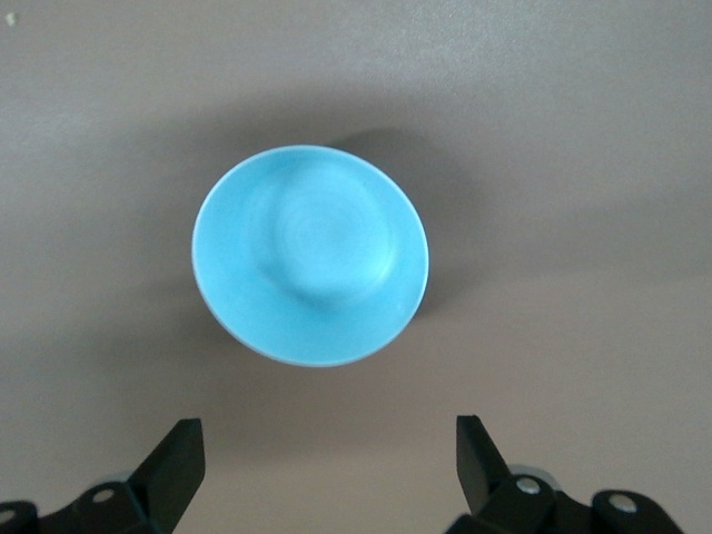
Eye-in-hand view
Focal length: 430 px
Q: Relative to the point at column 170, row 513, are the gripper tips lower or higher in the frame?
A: higher
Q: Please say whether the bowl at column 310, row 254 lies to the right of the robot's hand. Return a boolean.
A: false
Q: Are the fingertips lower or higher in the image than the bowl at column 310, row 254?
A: lower
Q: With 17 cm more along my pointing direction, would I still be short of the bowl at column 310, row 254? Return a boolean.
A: false
